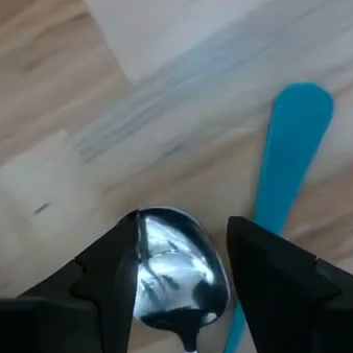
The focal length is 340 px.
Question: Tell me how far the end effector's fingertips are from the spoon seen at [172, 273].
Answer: 15 mm.

